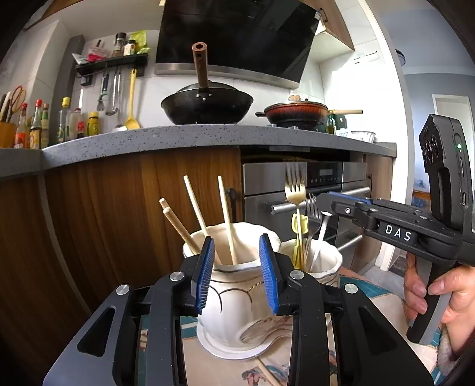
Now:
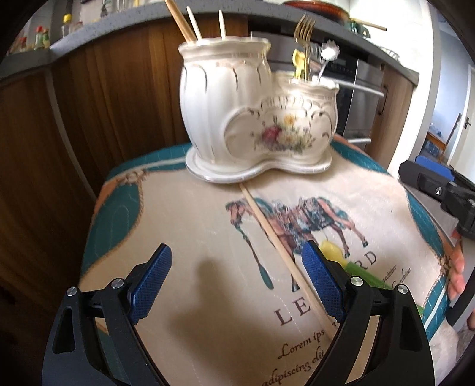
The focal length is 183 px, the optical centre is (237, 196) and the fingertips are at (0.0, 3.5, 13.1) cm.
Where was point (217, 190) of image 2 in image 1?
[232, 361]
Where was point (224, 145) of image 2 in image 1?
[239, 341]
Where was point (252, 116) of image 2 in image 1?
[265, 322]
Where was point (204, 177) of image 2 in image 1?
[220, 356]
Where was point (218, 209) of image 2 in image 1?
[236, 378]
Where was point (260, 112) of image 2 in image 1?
[272, 317]
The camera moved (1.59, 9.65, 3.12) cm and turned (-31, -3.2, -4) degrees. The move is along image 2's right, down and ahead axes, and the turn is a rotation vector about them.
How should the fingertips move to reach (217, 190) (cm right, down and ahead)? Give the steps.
Match in image 1: (232, 361)
Lens distortion: too large to triangulate
Depth by eye ≈ 19.9 cm
Right of the camera = (x − centre x) × depth / focal length = (217 − 237) × 19.9 / 183 = -2.2 cm
Down from the camera = (y − centre y) × depth / focal length = (190 − 196) × 19.9 / 183 = -0.7 cm
Offset = (right, down, depth) − fingertips = (-2.2, -0.7, 19.9) − (0.0, 3.5, 13.1) = (-2.2, -4.2, 6.8) cm
Between the fingers? no
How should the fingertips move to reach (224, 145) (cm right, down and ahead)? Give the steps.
Match in image 1: (239, 341)
Lens distortion: too large to triangulate
Depth by eye ≈ 15.9 cm
Right of the camera = (x − centre x) × depth / focal length = (224 − 237) × 15.9 / 183 = -1.1 cm
Down from the camera = (y − centre y) × depth / focal length = (145 − 196) × 15.9 / 183 = -4.4 cm
Offset = (right, down, depth) − fingertips = (-1.1, -4.4, 15.9) − (0.0, 3.5, 13.1) = (-1.1, -7.9, 2.8) cm
Between the fingers? no
